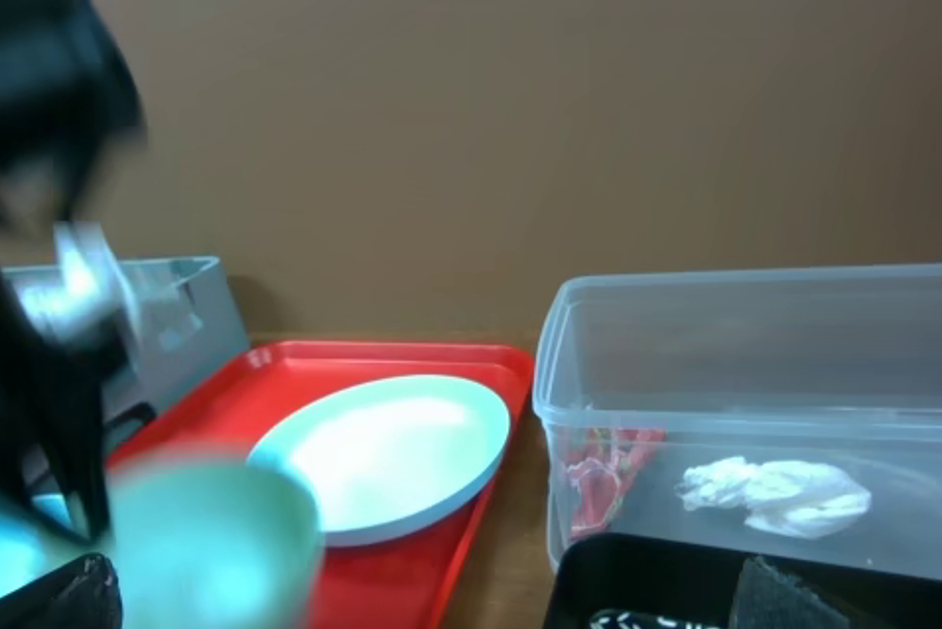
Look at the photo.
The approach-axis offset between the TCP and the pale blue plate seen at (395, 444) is 0.329 metres.
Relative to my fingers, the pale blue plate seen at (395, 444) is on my left.
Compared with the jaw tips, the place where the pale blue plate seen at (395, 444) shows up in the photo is higher.
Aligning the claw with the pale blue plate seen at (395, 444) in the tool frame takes 0.025 metres left and 0.186 metres down.
